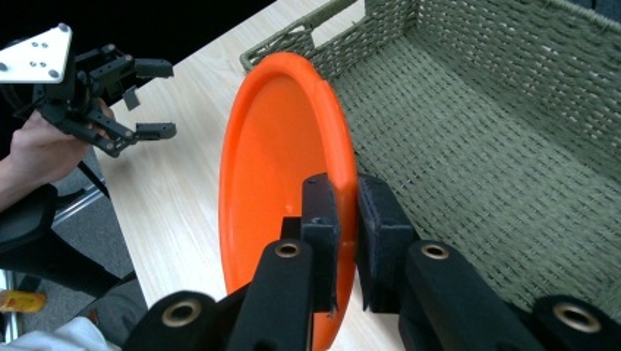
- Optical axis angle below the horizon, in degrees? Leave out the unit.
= 60
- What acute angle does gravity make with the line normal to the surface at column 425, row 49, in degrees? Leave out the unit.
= 2
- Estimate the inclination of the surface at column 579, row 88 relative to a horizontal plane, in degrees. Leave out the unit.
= 88
